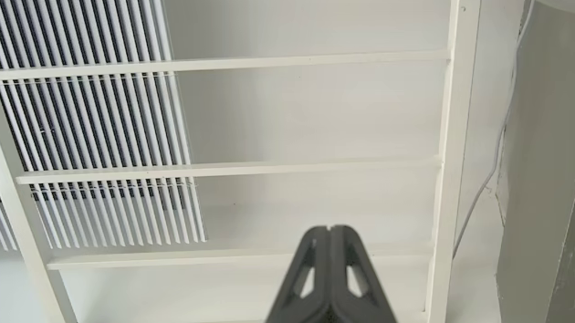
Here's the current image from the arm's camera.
**Question:** Between the spot at pixel (129, 45) and the spot at pixel (101, 285), what's closest to the camera?
Options: the spot at pixel (101, 285) | the spot at pixel (129, 45)
**Answer:** the spot at pixel (129, 45)

**Question:** The spot at pixel (384, 92) and the spot at pixel (11, 36): which is further from the camera?
Options: the spot at pixel (384, 92) | the spot at pixel (11, 36)
**Answer:** the spot at pixel (384, 92)

**Question:** How far is the spot at pixel (384, 92) from the spot at pixel (38, 72)?
Options: 0.646 m | 0.312 m
**Answer:** 0.646 m

